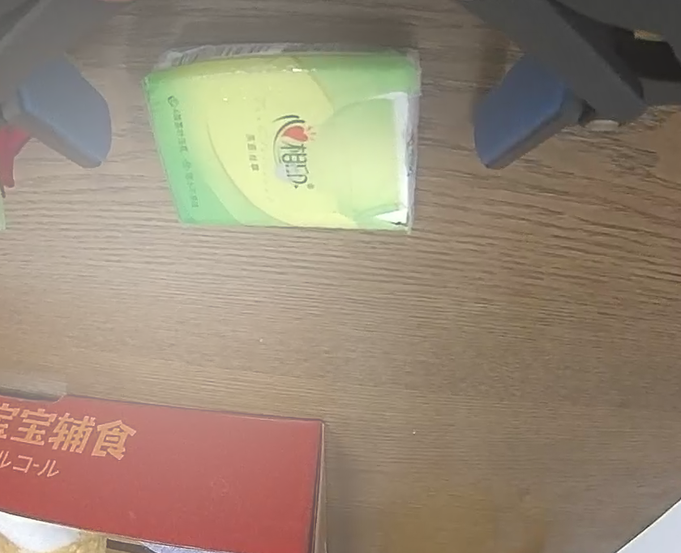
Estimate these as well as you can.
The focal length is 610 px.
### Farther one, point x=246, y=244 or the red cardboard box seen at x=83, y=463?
the red cardboard box seen at x=83, y=463

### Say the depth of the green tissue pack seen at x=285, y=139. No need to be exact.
145 millimeters

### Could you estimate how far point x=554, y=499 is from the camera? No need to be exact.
320 millimeters

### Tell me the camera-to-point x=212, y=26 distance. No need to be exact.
145 millimeters

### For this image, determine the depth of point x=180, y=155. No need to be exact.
148 millimeters

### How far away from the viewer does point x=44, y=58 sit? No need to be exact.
74 millimeters

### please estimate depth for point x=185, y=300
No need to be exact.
220 millimeters

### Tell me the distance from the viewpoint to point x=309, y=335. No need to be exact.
230 millimeters

